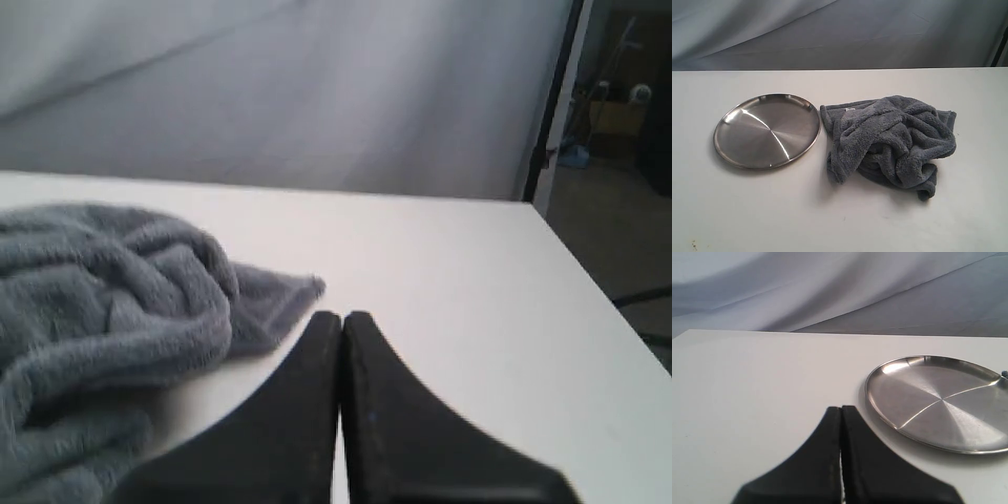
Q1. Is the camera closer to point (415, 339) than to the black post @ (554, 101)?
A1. yes

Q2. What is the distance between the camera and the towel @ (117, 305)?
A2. 333 mm

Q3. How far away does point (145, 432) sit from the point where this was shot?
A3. 303 mm

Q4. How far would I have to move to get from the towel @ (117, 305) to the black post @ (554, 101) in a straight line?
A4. 973 mm

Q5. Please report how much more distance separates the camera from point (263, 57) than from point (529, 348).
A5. 656 mm

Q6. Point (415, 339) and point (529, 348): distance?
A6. 97 mm

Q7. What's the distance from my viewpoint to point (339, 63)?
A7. 1105 mm

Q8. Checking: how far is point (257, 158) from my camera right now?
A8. 1197 mm

